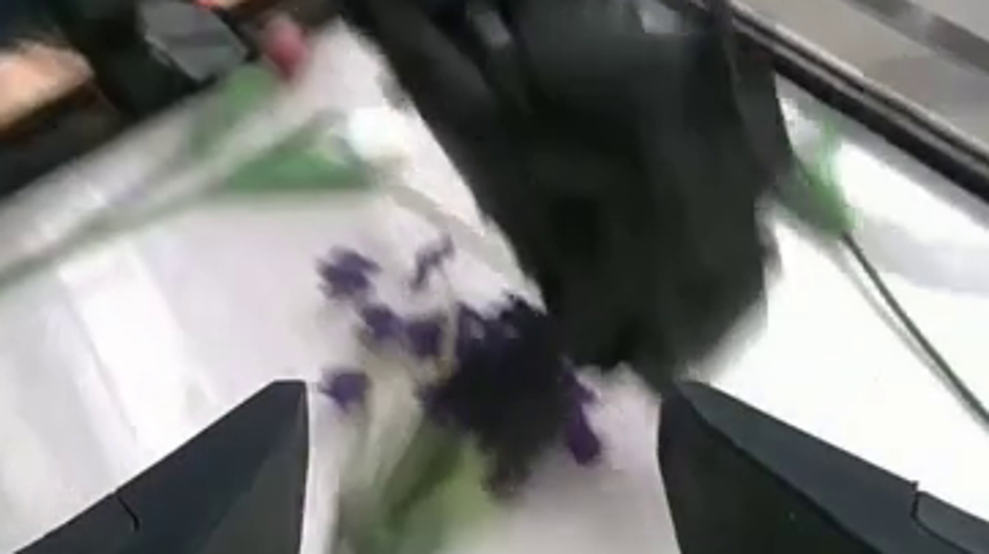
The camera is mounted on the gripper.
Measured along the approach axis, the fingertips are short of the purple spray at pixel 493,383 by 33.9 cm.
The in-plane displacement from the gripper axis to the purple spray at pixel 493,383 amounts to 2.8 cm right and 17.0 cm down.
